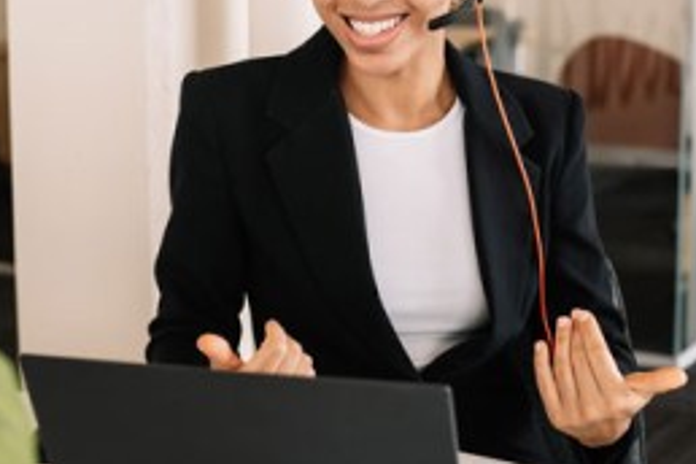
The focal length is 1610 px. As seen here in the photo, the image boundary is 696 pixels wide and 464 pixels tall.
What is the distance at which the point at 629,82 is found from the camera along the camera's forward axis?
4.78 metres

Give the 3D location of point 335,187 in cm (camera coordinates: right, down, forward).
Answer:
(-1, -5, 194)

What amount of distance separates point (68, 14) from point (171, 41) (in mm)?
165

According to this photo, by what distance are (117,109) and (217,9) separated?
226 millimetres

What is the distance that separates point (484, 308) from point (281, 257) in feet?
0.83

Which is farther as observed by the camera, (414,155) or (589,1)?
(589,1)

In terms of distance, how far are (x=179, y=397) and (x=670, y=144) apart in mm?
3889

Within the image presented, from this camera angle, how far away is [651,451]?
13.3ft

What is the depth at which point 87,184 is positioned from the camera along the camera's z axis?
2.52 meters

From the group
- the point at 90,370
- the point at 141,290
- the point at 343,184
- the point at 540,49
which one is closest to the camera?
the point at 90,370

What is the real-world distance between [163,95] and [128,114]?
0.06 m

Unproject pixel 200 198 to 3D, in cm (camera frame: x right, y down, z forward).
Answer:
(-18, -4, 199)

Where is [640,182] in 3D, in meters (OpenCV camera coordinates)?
(0.89, -0.15, 4.86)

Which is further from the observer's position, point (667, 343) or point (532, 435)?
point (667, 343)

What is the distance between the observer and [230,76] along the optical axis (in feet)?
6.68

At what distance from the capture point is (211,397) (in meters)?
1.12

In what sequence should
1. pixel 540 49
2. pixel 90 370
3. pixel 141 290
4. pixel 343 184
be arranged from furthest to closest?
pixel 540 49 > pixel 141 290 > pixel 343 184 > pixel 90 370

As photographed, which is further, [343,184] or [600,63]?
[600,63]

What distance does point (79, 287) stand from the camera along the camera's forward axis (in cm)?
255

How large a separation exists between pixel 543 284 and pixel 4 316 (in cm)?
389

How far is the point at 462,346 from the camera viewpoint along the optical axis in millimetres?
1921

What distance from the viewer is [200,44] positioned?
2536 mm

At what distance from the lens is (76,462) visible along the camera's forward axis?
1.22 metres
